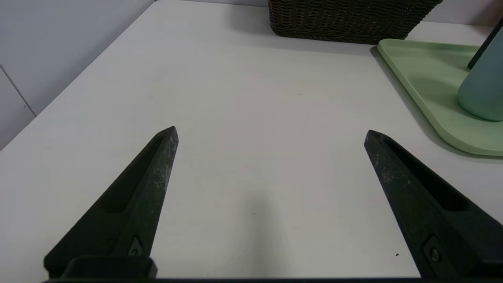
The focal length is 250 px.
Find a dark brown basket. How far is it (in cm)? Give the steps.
Pixel: (349, 19)
Opposite edges: (270, 22), (419, 22)
Size in pixels = 419 − 270 = 149 px
Actual size ≈ 24.1 cm
Depth = focal length × actual size / size in pixels = 250 × 24.1 / 149 = 40.4 cm
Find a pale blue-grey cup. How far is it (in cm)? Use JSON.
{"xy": [484, 86], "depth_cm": 28.3}
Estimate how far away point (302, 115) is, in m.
0.286
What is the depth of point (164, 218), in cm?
18.9
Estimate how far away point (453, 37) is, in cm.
49.8
